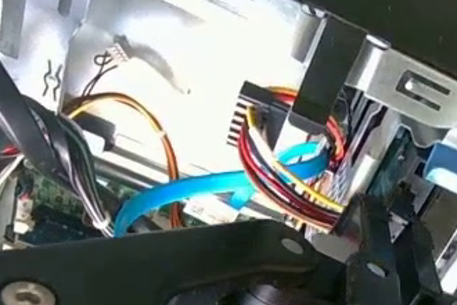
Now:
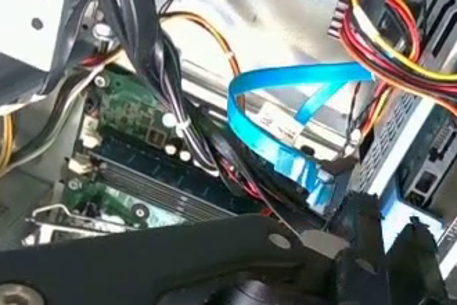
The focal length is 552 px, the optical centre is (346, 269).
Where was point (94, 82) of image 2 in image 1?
[23, 165]
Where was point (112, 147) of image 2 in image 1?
[46, 231]
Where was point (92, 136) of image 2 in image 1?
[23, 222]
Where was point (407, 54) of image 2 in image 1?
[333, 151]
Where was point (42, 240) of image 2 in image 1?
out of view
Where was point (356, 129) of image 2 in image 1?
[288, 223]
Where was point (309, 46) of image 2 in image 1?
hidden
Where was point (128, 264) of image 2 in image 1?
on the gripper
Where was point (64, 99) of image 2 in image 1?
out of view
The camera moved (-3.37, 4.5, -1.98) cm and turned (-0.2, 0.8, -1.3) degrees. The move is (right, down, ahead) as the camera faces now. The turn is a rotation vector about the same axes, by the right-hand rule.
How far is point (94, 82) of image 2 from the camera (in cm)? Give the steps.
Same point in image 1: (23, 165)
Lens distortion: small
With the camera's turn undone = (23, 165) rotated by (0.2, -0.8, 1.3) degrees = (15, 155)
Disparity in x = 15 − 94 = -79 px
Pixels from centre = 15 − 346 = -331 px
Depth = (focal length × move right − pixels from centre × move ahead) ÷ disparity = (552 × (-3.37) − (-331) × (-1.98)) ÷ (-79) = (-1860.24 − 655.38) ÷ (-79) = -2515.62 ÷ (-79) = 31.8 cm
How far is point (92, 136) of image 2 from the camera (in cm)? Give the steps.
Same point in image 1: (23, 222)
Lens distortion: small
With the camera's turn undone = (23, 222) rotated by (0.2, -0.8, 1.3) degrees = (14, 212)
Disparity in x = 14 − 92 = -78 px
Pixels from centre = 14 − 346 = -332 px
Depth = (focal length × move right − pixels from centre × move ahead) ÷ disparity = (552 × (-3.37) − (-332) × (-1.98)) ÷ (-78) = (-1860.24 − 657.36) ÷ (-78) = -2517.6 ÷ (-78) = 32.3 cm
